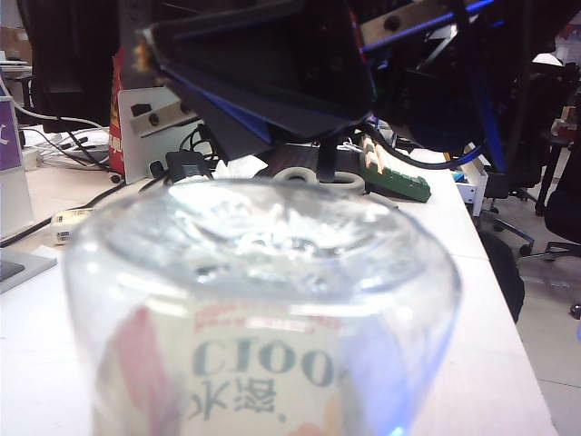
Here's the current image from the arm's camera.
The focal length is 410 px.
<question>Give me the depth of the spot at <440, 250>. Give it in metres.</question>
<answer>0.525 metres</answer>
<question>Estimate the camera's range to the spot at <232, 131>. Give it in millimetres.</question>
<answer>160 millimetres</answer>
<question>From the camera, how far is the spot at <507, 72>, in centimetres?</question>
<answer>24.1 centimetres</answer>
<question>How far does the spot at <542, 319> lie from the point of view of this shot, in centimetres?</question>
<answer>169.2 centimetres</answer>
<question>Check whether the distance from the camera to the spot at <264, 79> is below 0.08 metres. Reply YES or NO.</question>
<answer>NO</answer>
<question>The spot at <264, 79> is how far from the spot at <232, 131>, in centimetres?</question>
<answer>3.0 centimetres</answer>
